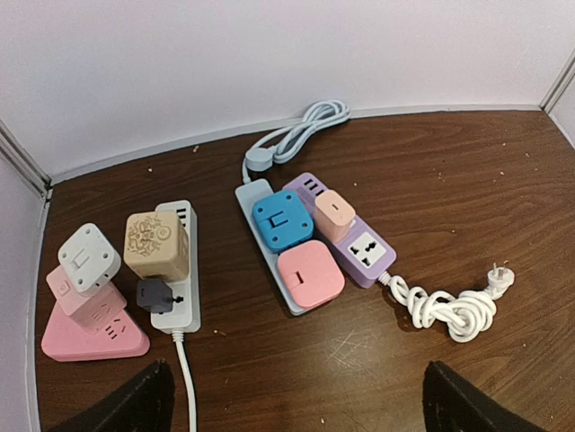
Straight-line distance from the fingertips of the gripper to the purple strip near (364, 247): greater than 5 inches? -> Yes
Which direction in the image, down or up, should the pink triangular socket be moved toward the purple strip near (364, 247)? -> up
Does the pink triangular socket need to move down or up in the image so that it reaches the white cube near (89, 256)? -> up
